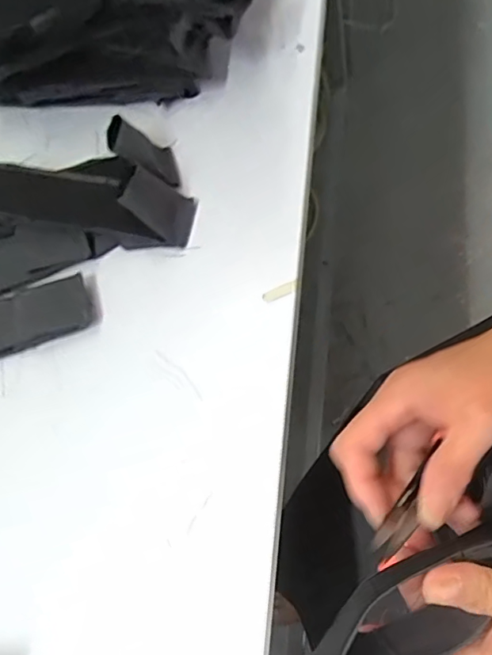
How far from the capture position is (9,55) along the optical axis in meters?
0.533

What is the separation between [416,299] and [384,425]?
102.2 centimetres

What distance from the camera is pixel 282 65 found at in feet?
1.748

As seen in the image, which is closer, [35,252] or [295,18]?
[35,252]

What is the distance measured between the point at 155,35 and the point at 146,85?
38 mm

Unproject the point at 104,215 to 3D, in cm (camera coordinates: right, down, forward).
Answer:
(-10.2, -7.7, 48.1)

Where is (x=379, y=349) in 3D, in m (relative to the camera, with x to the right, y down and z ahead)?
(0.316, 0.063, 1.182)

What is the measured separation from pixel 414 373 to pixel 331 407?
94.5 centimetres

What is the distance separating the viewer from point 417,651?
19.5 cm

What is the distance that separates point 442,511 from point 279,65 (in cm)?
44.2

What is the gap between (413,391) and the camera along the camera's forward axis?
23.0cm

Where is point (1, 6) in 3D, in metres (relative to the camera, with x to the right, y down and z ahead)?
(-0.167, -0.222, 0.501)

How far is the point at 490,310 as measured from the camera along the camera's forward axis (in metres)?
1.169

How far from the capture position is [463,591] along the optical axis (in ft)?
0.600

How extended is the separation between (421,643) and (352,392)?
0.979 m

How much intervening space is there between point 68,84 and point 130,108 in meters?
0.052

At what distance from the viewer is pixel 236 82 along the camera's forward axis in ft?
1.708

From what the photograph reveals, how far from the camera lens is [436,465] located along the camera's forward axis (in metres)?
0.218

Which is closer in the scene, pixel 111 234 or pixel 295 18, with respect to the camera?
pixel 111 234

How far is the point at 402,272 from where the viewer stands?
63.02 inches
